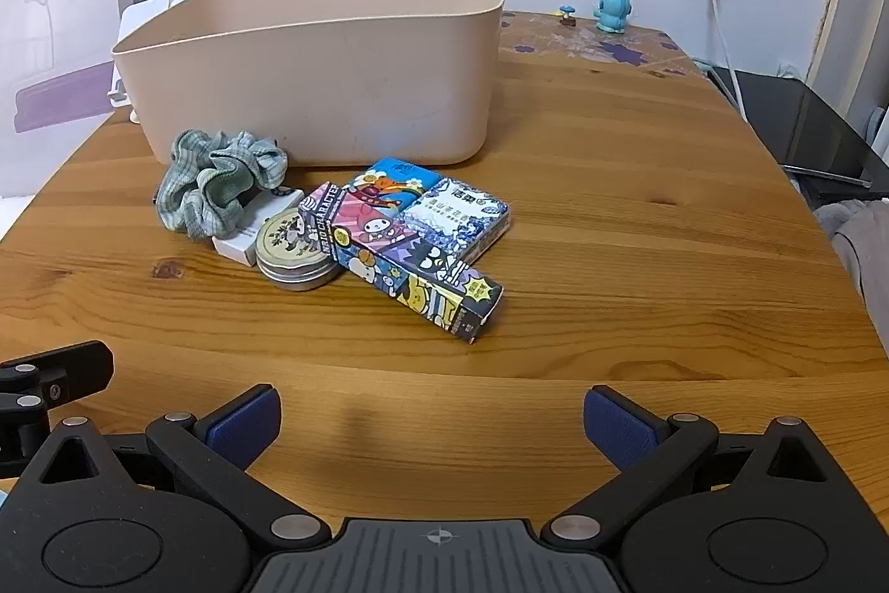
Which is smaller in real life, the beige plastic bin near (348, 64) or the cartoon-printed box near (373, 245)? The cartoon-printed box.
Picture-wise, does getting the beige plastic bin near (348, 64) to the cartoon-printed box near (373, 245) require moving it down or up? Down.
